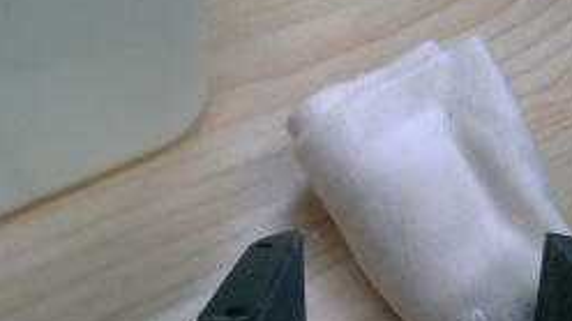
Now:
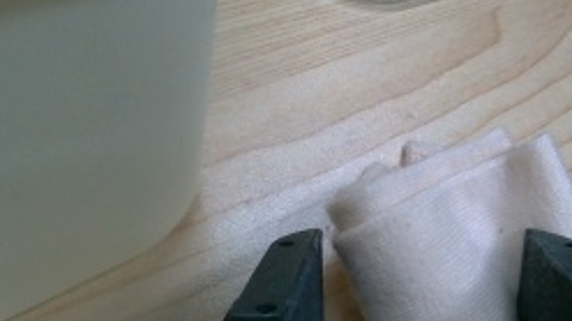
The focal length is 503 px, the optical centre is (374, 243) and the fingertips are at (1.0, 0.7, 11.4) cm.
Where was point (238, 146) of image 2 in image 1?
[239, 79]
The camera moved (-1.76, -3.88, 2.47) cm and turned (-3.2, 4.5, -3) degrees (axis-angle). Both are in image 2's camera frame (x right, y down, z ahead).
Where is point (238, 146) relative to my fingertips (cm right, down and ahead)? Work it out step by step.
Same point in image 1: (239, 79)
Lens distortion: small
With the camera's turn undone = (239, 79) rotated by (3.2, -4.5, 3) degrees = (202, 35)
Shift in y = 35 - 146 = -111 px
Pixels from centre = 35 - 243 = -208 px
Depth = (focal length * move down - pixels from centre * move ahead) / shift = (503 * (-3.88) - (-208) * 2.47) / (-111) = (-1951.64 - (-513.76)) / (-111) = -1437.88 / (-111) = 13.0 cm
Right of the camera = (x - centre x) * depth / focal length = (238 - 374) * 13.0 / 503 = -3.5 cm
Down from the camera = (y - centre y) * depth / focal length = (146 - 243) * 13.0 / 503 = -2.5 cm
From the fingertips = (right, down, depth) - fingertips = (-3.5, -2.5, 13.0) - (1.0, 0.7, 11.4) = (-4.5, -3.2, 1.6) cm
Would closing now pinch that exact spot? no
